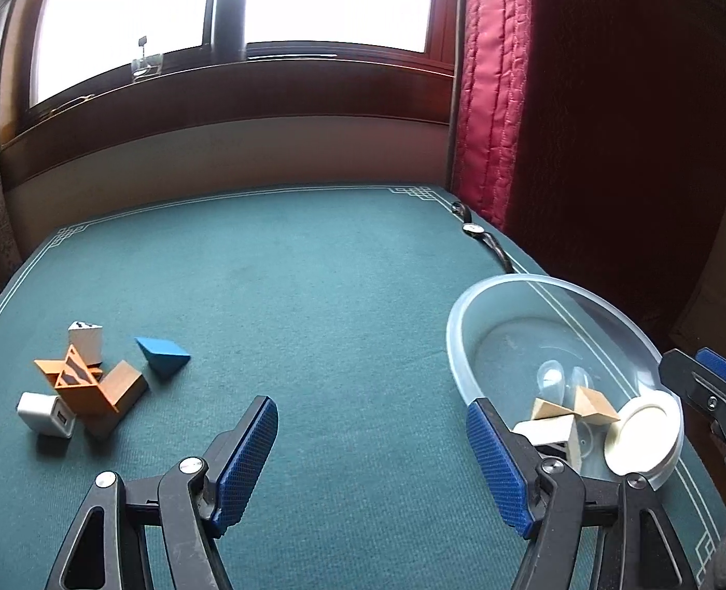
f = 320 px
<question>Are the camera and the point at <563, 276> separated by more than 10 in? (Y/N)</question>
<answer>Y</answer>
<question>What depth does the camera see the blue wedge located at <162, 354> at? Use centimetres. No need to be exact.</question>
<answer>Roughly 19 cm</answer>
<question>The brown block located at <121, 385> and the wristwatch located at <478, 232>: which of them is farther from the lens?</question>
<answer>The wristwatch</answer>
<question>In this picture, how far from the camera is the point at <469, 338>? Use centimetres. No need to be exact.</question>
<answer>Roughly 24 cm</answer>
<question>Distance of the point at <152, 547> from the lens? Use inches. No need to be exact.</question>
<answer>Roughly 4 in</answer>
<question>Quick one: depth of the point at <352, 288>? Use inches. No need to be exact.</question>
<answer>Roughly 12 in</answer>
